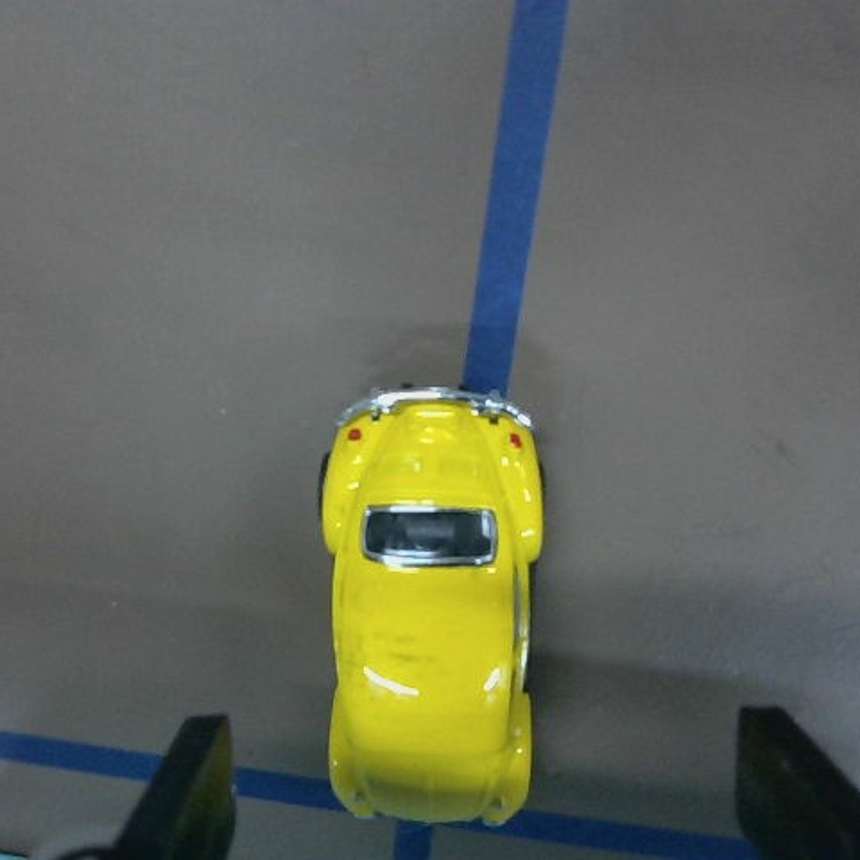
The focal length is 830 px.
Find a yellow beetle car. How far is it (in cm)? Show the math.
Location: (432, 473)
Edge pixels: (431, 387), (431, 821)
Size in the image = 821 - 387 = 434 px
Physical size ~ 9.2 cm
Depth = focal length * physical size / size in the image = 830 * 9.2 / 434 = 17.6 cm
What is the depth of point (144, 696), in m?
0.218
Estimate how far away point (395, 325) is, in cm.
18.0
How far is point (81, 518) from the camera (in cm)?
20.1
